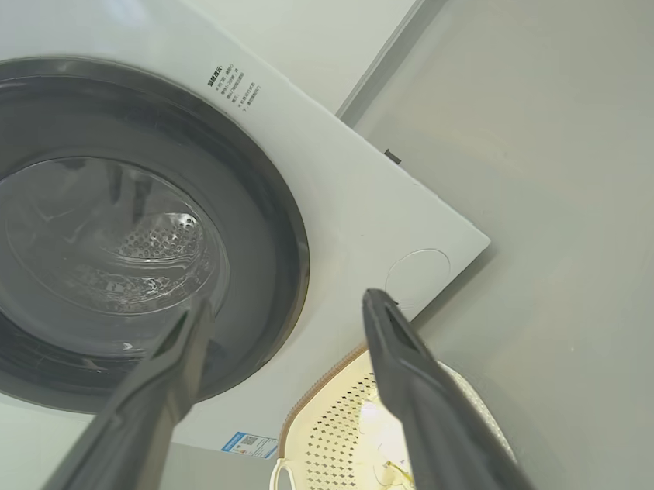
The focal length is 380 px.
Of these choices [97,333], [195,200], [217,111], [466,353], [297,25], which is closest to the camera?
[217,111]

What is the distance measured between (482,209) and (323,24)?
0.598m

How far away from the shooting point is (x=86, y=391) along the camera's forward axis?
19.24 inches

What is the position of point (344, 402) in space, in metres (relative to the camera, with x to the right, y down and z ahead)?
(0.025, 0.233, 0.572)

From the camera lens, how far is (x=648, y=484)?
36.8 centimetres

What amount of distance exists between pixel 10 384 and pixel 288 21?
89.0cm

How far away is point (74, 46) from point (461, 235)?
490 mm

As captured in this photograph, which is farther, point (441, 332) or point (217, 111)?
point (441, 332)

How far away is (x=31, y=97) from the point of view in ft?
0.952

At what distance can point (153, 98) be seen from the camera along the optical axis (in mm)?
315

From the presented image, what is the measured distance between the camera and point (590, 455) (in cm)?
41.2

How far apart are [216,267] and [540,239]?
1.456 ft

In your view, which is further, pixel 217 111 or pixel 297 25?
pixel 297 25

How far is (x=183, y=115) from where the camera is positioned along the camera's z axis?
331mm

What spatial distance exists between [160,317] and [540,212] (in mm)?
558

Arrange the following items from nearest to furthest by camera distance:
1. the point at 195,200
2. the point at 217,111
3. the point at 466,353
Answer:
the point at 217,111
the point at 195,200
the point at 466,353

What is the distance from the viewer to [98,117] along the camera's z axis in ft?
1.056

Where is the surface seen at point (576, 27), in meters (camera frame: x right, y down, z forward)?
(0.418, -0.365, 0.686)

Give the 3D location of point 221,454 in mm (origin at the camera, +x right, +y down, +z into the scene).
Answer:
(-260, 517, 919)

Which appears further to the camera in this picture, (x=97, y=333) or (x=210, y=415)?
(x=210, y=415)

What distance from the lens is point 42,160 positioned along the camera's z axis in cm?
34.6

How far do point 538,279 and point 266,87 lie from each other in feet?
1.390

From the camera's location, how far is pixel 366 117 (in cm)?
112.8
